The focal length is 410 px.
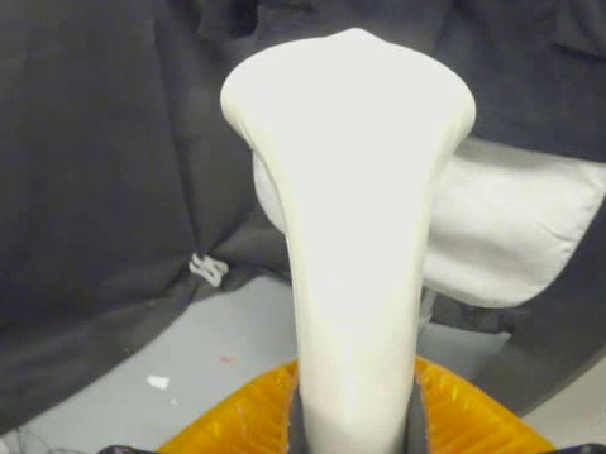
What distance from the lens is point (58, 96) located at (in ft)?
2.367

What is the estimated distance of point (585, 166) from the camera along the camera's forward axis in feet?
0.863

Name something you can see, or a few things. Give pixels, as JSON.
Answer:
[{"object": "garment steamer", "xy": [352, 243]}]

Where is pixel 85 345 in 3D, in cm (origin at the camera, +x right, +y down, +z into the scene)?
(-67.5, 42.1, 106.3)

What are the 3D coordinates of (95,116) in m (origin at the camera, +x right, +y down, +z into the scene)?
(-0.491, -0.275, 0.824)

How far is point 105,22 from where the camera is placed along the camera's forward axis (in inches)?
27.57

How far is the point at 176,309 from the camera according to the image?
4.235 ft

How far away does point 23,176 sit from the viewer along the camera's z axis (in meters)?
0.746

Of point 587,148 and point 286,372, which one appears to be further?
point 587,148

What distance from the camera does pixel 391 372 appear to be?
0.370ft

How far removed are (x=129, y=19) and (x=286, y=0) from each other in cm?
66.5

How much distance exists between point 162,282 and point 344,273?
1262mm

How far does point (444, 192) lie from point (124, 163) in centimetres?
86.8

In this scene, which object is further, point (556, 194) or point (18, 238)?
point (18, 238)

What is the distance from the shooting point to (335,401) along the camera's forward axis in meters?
0.109

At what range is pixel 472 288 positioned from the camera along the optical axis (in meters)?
0.367

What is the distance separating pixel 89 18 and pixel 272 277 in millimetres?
1122

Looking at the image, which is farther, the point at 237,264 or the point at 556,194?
the point at 237,264
